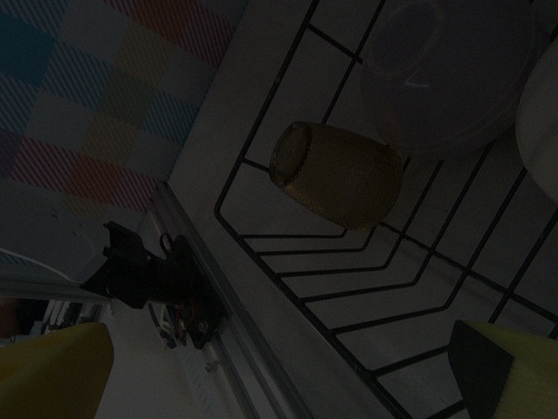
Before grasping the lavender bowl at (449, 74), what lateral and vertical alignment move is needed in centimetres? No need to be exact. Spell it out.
right nine centimetres, up six centimetres
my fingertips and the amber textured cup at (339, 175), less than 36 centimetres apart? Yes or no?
yes
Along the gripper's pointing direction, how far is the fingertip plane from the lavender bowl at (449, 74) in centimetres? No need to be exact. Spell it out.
fourteen centimetres
